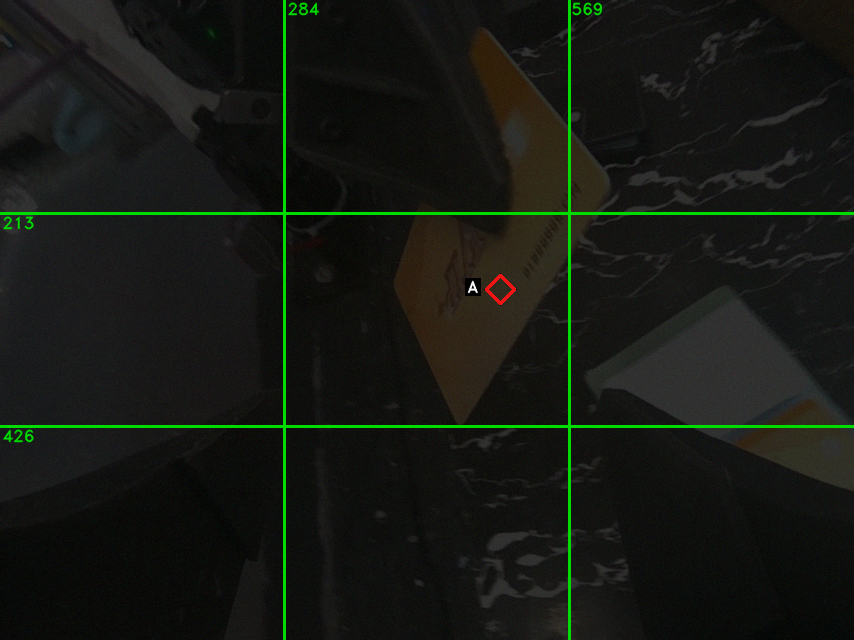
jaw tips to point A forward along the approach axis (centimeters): 0.9
